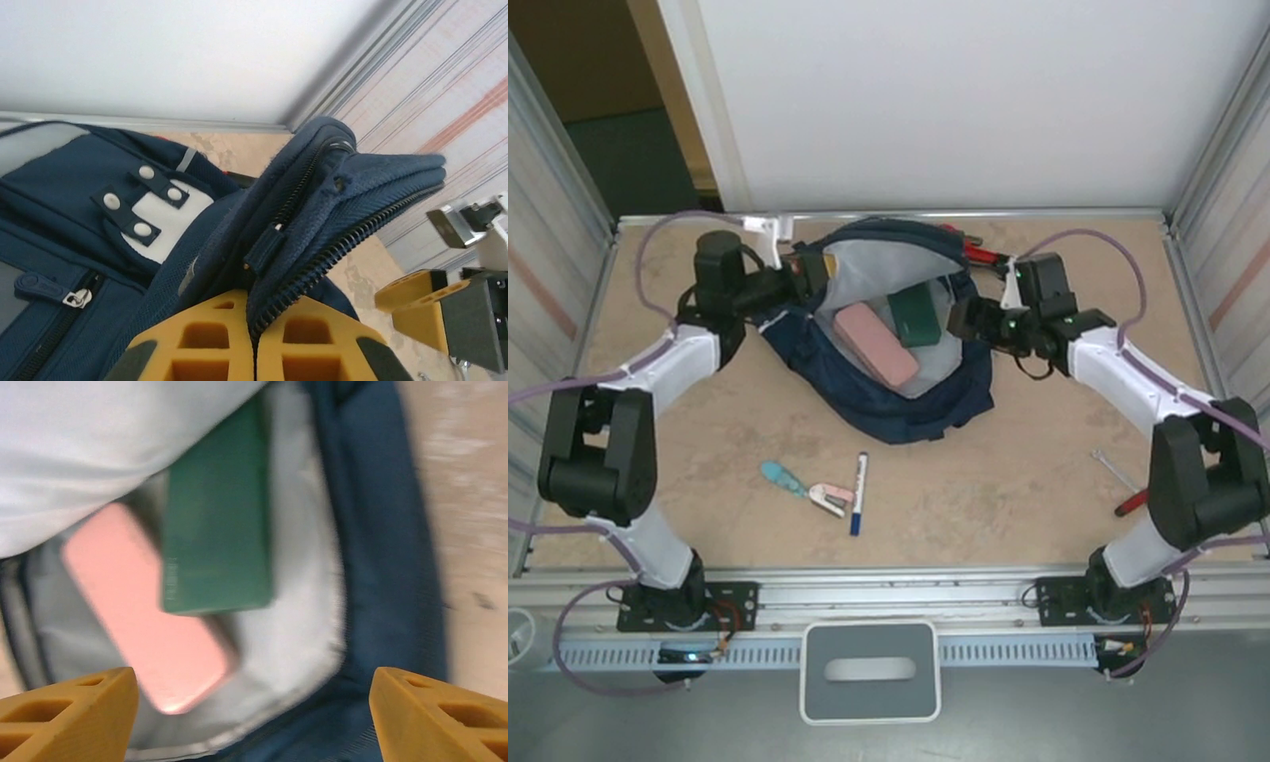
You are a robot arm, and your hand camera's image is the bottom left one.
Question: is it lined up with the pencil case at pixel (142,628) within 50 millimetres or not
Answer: No

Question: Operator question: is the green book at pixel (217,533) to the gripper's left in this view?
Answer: Yes

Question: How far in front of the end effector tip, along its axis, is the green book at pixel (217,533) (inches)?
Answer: Approx. 4.6 inches

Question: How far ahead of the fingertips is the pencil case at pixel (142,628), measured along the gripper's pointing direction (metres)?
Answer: Approx. 0.114 metres

